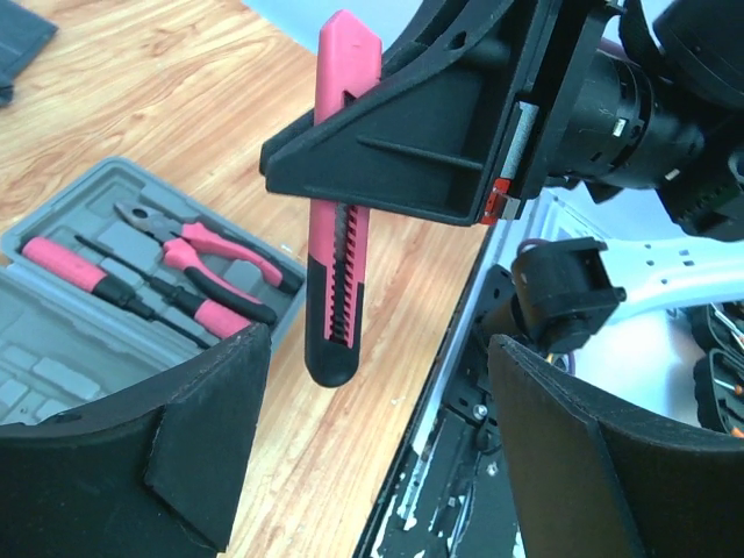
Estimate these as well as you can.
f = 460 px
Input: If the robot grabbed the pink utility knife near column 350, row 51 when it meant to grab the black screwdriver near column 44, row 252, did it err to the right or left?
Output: Right
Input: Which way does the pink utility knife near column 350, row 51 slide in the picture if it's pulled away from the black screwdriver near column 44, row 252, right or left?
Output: Right
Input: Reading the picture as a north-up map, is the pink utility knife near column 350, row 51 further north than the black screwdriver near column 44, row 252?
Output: Yes
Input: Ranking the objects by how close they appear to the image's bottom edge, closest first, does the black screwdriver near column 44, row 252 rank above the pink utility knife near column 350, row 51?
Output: Yes
